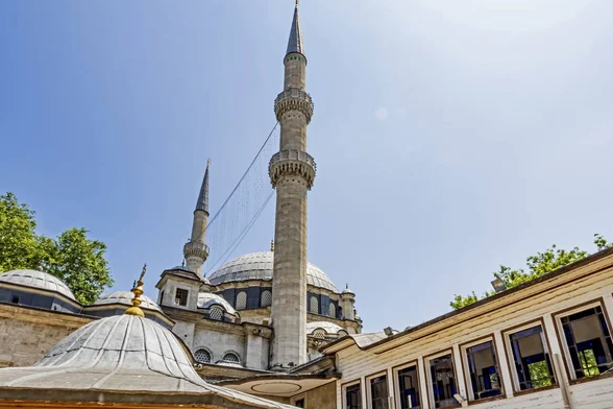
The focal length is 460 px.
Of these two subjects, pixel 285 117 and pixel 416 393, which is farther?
pixel 285 117

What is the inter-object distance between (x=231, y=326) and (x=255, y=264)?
36.5ft

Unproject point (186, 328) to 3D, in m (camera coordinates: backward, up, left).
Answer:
(-23.17, -6.22, 6.07)

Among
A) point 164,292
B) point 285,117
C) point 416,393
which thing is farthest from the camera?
point 285,117

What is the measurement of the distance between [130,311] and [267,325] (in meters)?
21.3

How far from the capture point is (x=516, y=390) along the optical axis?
9.72 m

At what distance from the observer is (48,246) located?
26.7 metres

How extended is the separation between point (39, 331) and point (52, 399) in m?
15.4

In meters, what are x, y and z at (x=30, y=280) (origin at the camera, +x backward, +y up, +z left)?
(-18.15, -2.99, 10.89)

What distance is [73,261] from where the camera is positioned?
89.4ft

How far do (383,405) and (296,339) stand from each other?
1088 centimetres

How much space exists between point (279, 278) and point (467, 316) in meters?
14.4

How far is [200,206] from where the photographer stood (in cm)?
3804

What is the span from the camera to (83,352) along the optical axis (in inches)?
190

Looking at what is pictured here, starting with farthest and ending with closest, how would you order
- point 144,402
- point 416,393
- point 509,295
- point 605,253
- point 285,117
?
point 285,117
point 416,393
point 509,295
point 605,253
point 144,402

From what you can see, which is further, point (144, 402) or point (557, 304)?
point (557, 304)

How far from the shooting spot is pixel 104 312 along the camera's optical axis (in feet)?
63.1

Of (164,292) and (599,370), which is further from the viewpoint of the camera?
(164,292)

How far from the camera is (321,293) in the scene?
34643 mm

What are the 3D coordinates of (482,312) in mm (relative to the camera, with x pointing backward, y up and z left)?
(-10765, -2521, -4104)

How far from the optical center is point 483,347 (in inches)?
421

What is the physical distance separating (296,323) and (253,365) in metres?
3.14

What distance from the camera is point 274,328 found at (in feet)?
78.8
